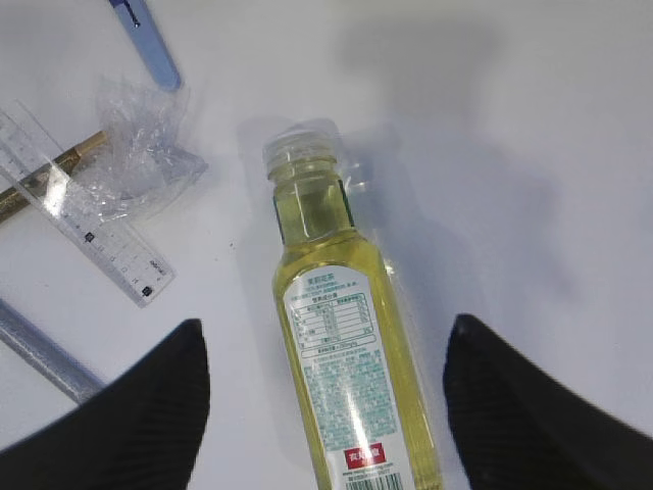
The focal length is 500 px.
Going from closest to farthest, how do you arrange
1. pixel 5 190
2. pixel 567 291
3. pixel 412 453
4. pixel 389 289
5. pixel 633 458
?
pixel 633 458 → pixel 412 453 → pixel 389 289 → pixel 567 291 → pixel 5 190

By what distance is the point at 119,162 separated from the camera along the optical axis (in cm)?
32.2

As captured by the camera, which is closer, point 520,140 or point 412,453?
point 412,453

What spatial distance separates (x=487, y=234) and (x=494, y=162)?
0.043 meters

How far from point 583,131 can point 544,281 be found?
9.0 cm

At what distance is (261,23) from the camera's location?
1.066 ft

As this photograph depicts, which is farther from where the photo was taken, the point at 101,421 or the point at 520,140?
the point at 520,140

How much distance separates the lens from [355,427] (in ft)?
0.761

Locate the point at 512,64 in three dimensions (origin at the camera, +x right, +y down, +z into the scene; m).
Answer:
(0.110, -0.097, 0.302)

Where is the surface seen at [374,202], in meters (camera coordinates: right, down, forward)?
(0.028, -0.014, 0.304)

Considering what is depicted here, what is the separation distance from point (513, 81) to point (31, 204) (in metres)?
0.315

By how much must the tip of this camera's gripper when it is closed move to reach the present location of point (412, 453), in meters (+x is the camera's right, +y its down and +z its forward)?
(0.040, 0.079, 0.110)

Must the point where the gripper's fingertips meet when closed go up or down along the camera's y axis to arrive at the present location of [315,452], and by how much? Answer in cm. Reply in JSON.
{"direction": "down", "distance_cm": 8.2}

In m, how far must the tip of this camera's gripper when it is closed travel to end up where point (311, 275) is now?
0.122

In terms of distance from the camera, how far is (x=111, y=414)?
77 mm

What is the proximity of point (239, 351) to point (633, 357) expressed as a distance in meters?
0.224

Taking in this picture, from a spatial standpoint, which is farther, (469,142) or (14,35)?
(14,35)

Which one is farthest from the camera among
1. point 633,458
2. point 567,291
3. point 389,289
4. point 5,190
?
point 5,190

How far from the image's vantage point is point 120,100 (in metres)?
0.330

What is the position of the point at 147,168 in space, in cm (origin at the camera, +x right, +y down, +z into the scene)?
(-11.6, -3.7, 32.2)

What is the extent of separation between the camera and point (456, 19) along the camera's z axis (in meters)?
0.309

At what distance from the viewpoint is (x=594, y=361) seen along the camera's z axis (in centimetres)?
28.0

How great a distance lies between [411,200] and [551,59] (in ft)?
0.384

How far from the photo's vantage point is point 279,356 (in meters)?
0.302

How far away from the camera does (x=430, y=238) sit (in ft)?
0.978

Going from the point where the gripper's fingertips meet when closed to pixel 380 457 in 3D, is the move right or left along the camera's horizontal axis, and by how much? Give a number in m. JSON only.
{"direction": "right", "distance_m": 0.025}

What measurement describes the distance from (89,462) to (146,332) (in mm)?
265
